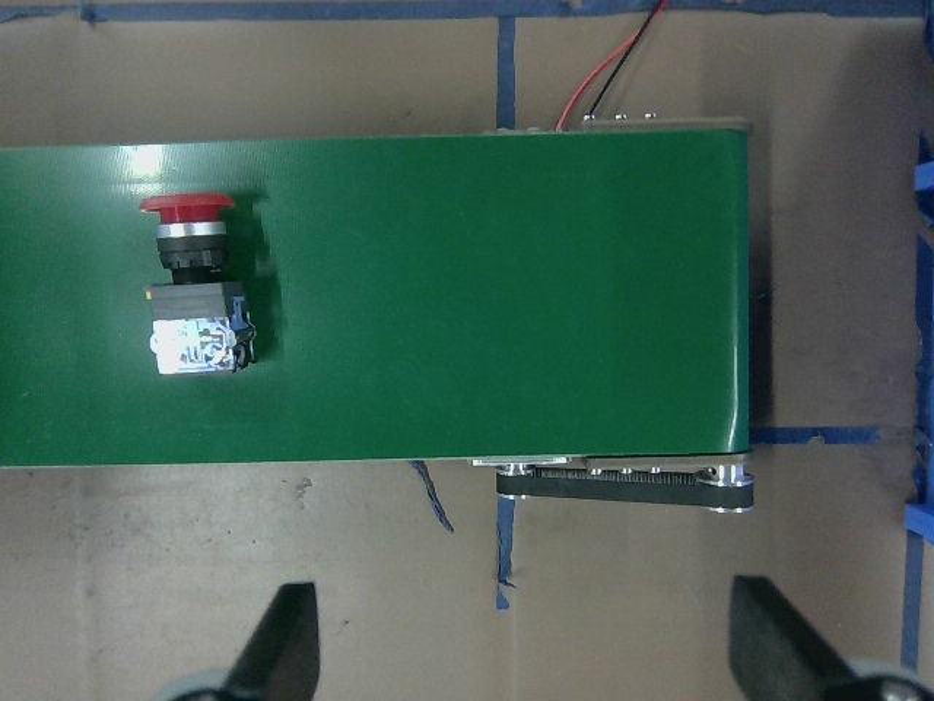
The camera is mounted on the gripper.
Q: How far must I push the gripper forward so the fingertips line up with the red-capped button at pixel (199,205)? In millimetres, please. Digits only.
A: 156
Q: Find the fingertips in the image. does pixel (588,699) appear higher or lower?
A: lower
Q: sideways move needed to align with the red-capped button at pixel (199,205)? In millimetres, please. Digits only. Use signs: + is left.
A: +133
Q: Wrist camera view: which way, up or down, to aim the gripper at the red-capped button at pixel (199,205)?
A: up
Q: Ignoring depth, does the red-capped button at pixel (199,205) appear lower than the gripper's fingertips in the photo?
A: no
